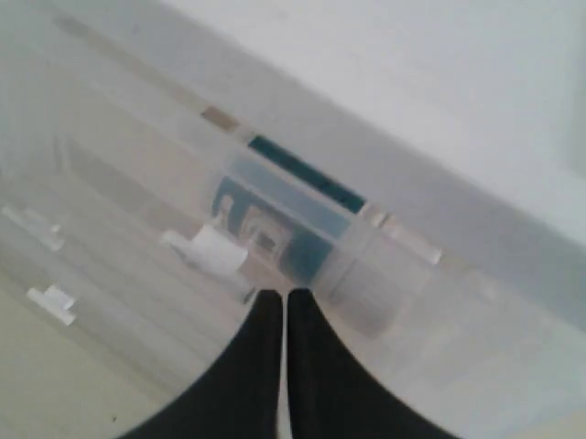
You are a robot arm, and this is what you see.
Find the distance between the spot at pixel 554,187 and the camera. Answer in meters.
0.096m, roughly.
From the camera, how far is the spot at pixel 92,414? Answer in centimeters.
Roughly 25.6cm from the viewpoint.
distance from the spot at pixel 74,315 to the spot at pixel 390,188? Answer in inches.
Estimated: 9.1in.
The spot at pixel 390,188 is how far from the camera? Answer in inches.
It's 3.9in away.
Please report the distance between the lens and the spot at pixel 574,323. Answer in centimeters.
Depth: 9.8cm.
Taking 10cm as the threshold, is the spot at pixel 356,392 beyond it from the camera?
no
